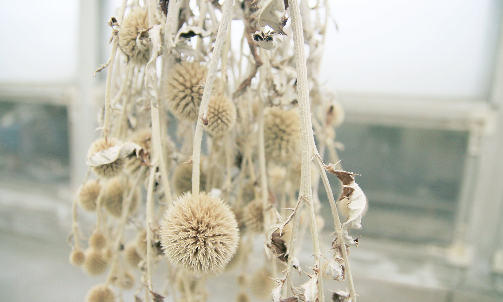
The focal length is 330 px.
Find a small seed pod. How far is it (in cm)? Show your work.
Position in the image: (199, 234)
Opposite edges: (186, 193), (212, 274)
Size in the image = √((212 - 186)² + (274 - 193)²) = 85 px
True size ≈ 4.2 cm
Depth = focal length · true size / size in the image = 330 · 4.2 / 85 = 16.3 cm
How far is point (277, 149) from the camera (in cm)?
23.6
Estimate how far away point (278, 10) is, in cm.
14.1
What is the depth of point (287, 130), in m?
0.24
